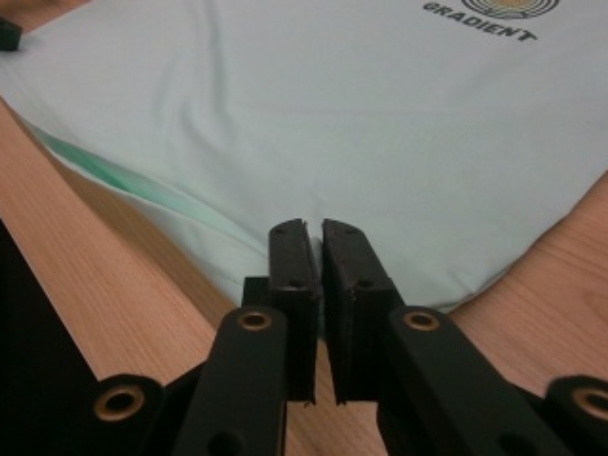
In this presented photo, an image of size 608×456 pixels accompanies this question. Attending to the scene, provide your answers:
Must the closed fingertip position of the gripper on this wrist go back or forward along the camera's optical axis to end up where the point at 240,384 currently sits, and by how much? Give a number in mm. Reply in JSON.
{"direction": "back", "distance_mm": 58}

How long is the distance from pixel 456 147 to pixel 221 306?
12.7 centimetres

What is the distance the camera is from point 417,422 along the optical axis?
0.201 ft

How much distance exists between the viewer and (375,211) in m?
0.176

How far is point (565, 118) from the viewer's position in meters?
0.196

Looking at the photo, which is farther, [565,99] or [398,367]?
[565,99]

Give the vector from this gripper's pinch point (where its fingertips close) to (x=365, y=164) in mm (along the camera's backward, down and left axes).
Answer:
(-78, -35, -27)

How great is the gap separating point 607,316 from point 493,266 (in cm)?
3.9

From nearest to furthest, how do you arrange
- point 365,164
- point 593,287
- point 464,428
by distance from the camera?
1. point 464,428
2. point 593,287
3. point 365,164

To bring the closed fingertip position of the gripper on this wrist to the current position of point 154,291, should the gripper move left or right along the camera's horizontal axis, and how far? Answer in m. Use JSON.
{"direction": "left", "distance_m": 0.062}

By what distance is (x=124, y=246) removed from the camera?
0.586 ft

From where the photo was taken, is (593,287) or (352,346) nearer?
(352,346)

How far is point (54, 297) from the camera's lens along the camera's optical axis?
0.166 meters

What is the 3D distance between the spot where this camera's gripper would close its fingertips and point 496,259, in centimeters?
8.4

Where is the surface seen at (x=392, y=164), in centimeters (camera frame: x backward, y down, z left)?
(-19.0, -2.9, -4.0)

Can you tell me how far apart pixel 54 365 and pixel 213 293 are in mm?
94

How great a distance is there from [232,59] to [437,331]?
216 millimetres

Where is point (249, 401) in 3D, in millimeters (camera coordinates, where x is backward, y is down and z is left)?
(-52, 22, 7)

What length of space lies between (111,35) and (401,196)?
231mm

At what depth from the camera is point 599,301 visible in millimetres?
151

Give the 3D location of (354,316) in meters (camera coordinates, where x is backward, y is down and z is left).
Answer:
(-0.075, 0.016, -0.009)

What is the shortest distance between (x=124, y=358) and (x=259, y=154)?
0.105 meters

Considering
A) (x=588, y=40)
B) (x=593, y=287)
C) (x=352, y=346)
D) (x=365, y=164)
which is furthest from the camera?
(x=588, y=40)

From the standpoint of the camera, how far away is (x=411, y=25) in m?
0.242

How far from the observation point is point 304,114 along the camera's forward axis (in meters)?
0.211

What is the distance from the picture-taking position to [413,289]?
0.150 meters
